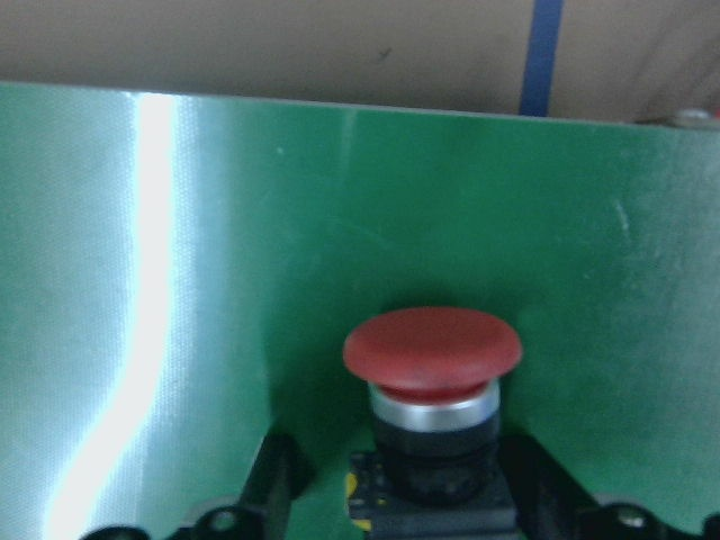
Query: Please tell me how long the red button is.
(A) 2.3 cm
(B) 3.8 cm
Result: (B) 3.8 cm
